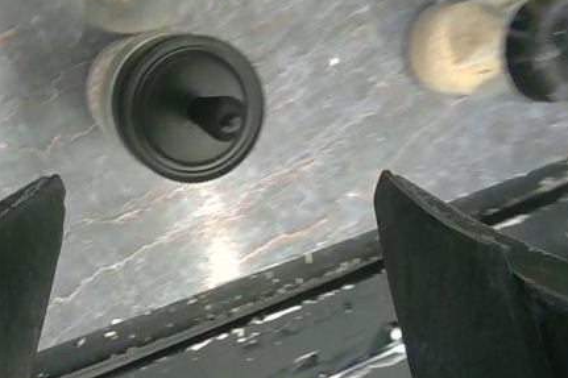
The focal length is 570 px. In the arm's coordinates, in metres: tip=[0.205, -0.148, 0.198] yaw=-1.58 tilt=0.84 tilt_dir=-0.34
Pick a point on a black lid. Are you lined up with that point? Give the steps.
Black lid: pixel (189, 99)
Where the gripper would land, going straight down: (153, 148)
Offset right in the image ≈ 0.014 m
Offset up in the image ≈ 0.020 m
Image right, in the arm's axes = (cos(yaw), sin(yaw)) = (cos(-1.58), sin(-1.58)) = (-0.009, -1.000)
Image up, in the arm's axes = (-sin(yaw), cos(yaw)) = (1.000, -0.009)
Move = offset right × image right + offset up × image up = 0.014 × (-0.009, -1.000) + 0.020 × (1.000, -0.009) = (0.020, -0.014) m
New position = tip + move = (0.205, -0.148) + (0.020, -0.014) = (0.225, -0.162) m
Length of the move = √(0.020² + (-0.014)²) = 0.024 m
Lined up (within 0.02 m)? 0.024 ≥ 0.02, so no
